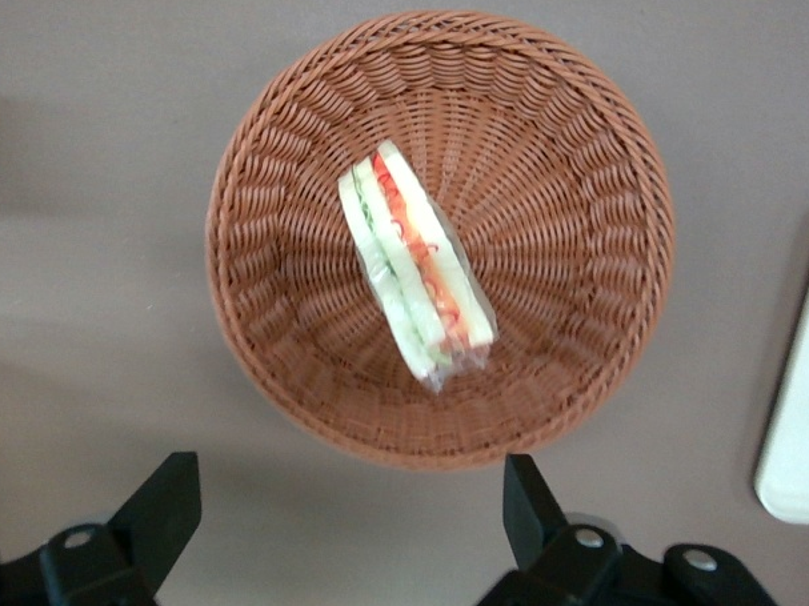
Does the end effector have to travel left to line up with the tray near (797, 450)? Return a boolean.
False
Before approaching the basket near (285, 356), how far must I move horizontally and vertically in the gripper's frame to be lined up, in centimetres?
6.4 centimetres to the left, 2.5 centimetres down.
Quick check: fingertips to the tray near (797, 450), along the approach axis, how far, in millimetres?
229 millimetres.
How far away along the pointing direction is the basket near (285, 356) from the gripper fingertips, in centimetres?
20.4 centimetres.
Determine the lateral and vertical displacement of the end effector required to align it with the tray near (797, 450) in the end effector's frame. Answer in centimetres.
33.5 centimetres to the right, 11.1 centimetres down.
